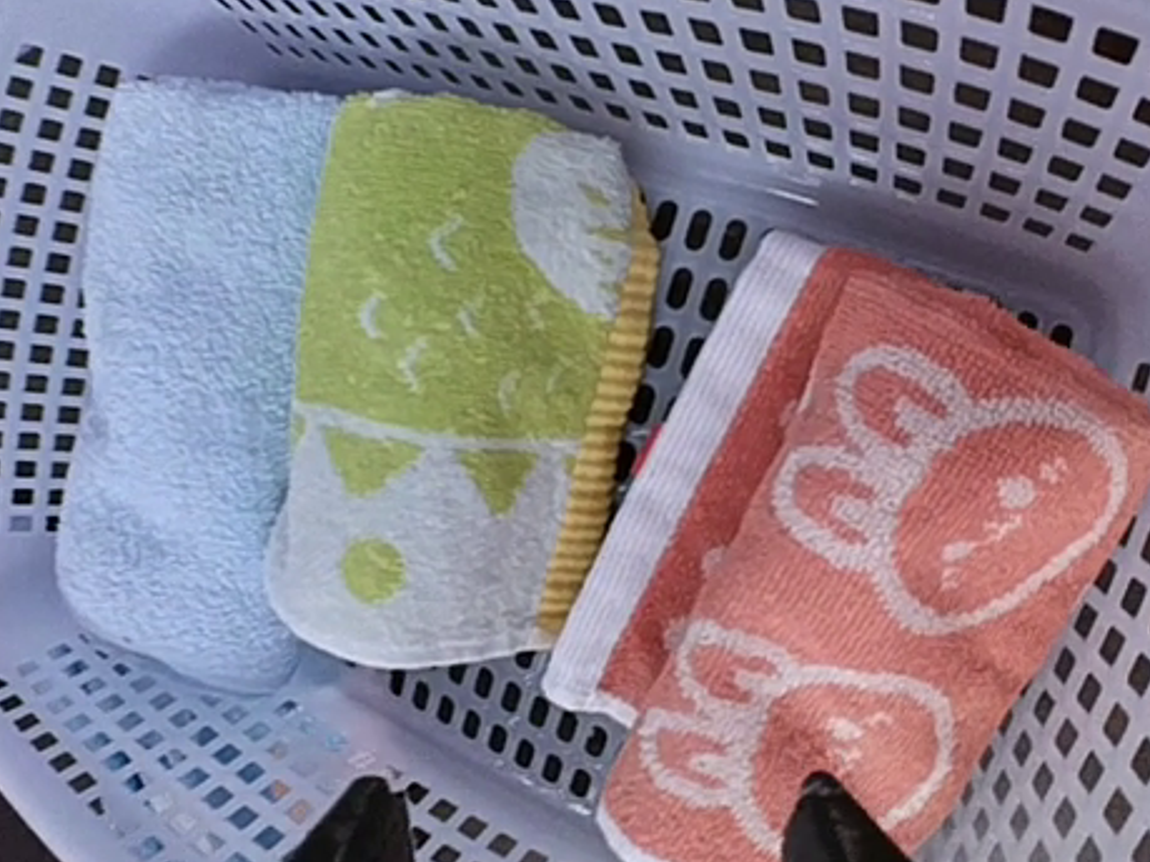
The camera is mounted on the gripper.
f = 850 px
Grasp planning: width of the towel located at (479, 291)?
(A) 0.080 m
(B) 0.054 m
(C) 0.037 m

A

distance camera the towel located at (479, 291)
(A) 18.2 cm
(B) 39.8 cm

A

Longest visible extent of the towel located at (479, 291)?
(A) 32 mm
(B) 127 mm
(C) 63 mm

B

